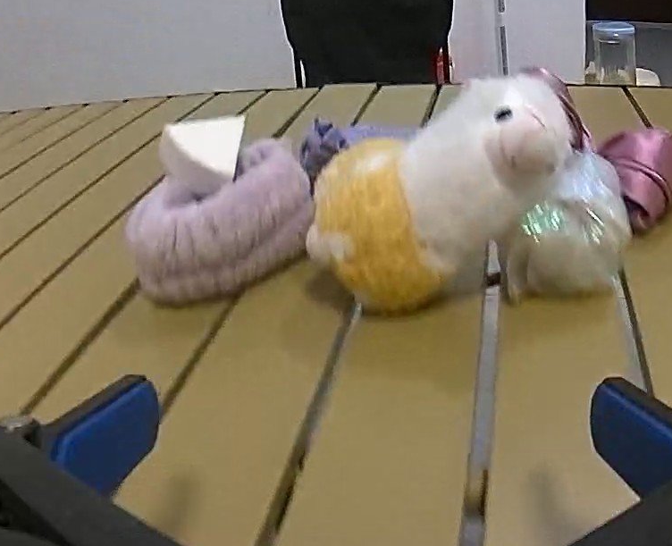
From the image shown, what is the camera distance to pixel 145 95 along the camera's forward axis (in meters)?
2.032

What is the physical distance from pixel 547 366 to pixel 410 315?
0.217 feet

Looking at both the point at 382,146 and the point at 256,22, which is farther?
the point at 256,22

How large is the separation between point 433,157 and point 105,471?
0.180 metres

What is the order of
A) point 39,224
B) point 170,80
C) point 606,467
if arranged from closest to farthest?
point 606,467, point 39,224, point 170,80

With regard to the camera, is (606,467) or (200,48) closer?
(606,467)

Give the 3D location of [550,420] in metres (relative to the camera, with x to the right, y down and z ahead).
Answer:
(0.074, 0.052, 0.220)

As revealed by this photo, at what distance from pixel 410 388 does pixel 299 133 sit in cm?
33.8

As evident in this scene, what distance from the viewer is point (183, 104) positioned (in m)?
0.668

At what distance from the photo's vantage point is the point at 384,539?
186mm

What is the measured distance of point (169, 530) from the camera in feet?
0.642

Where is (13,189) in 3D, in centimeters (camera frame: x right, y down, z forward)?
(-26.6, -6.5, 49.9)

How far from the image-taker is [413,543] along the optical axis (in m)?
0.183

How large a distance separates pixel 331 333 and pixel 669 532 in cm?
22.2

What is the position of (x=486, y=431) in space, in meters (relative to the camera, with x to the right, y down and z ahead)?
(0.051, 0.055, 0.222)

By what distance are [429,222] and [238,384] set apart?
9.8 centimetres

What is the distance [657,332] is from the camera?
253 millimetres

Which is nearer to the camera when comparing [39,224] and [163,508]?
[163,508]

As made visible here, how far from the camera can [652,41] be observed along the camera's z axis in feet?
10.336

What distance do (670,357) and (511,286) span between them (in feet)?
0.245

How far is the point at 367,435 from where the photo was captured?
22.6cm

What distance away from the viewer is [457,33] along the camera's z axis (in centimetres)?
171.1

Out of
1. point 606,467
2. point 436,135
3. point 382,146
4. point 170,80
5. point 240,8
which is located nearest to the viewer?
point 606,467
